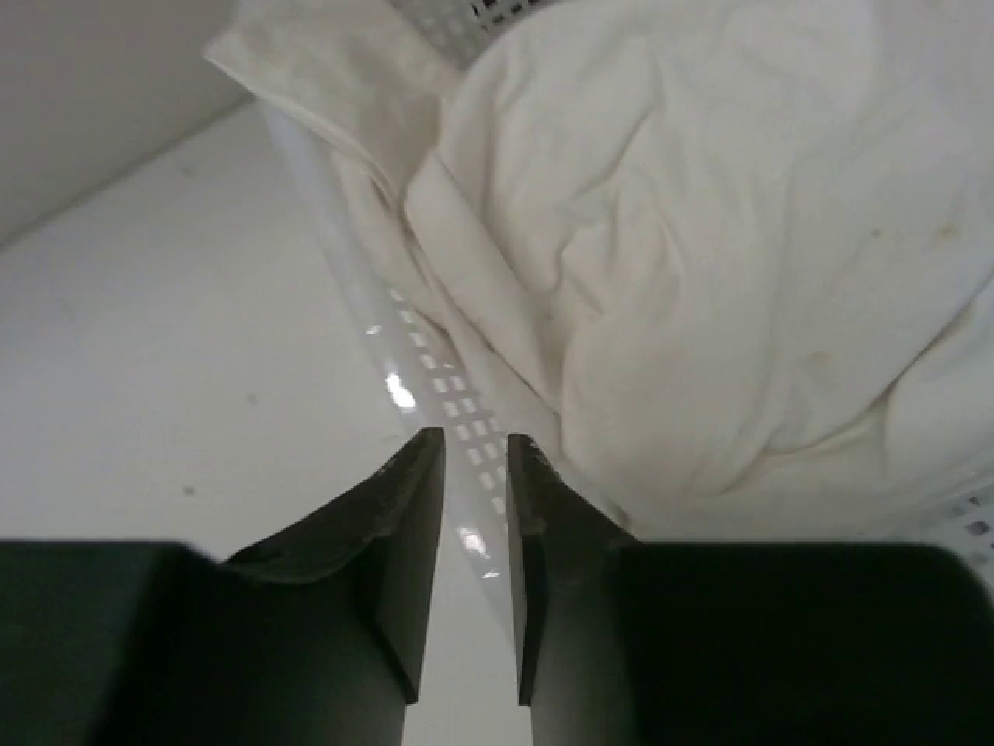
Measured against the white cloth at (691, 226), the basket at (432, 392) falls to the left in the image.
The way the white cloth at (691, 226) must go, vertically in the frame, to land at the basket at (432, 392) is down.
